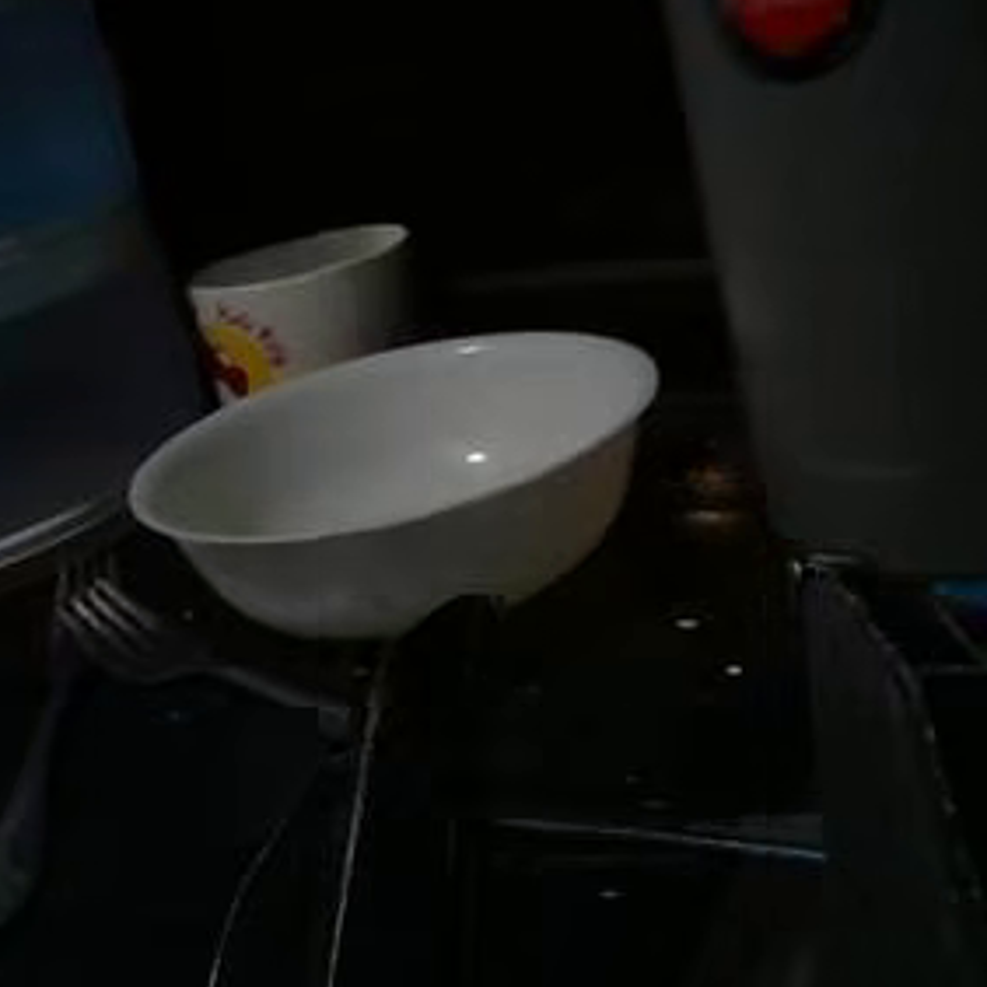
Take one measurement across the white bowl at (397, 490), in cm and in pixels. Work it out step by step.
Real span ≈ 12.5 cm
Endpoints: (183, 549), (635, 425)
Apparent span = √((635 − 183)² + (549 − 425)²) = 469 px
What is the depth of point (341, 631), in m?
0.383
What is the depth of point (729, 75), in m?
0.347
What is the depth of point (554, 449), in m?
0.436
